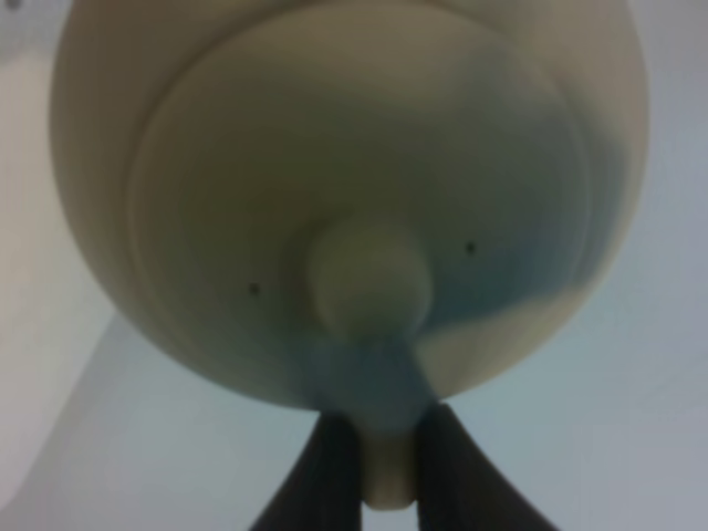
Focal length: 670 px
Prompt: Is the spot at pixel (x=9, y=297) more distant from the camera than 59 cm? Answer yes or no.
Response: No

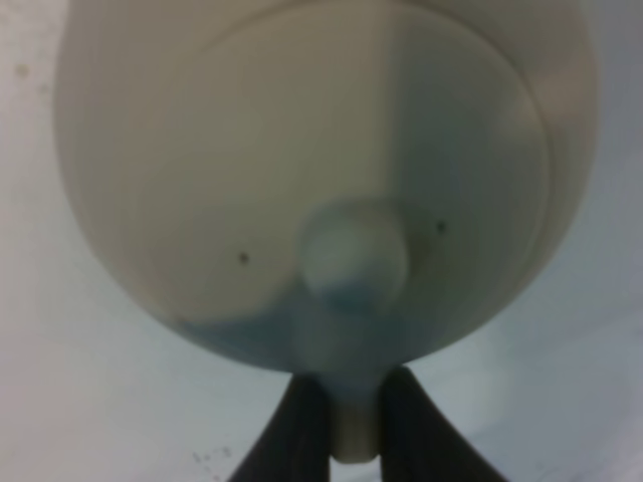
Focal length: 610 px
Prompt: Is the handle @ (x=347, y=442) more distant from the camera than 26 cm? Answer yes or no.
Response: No

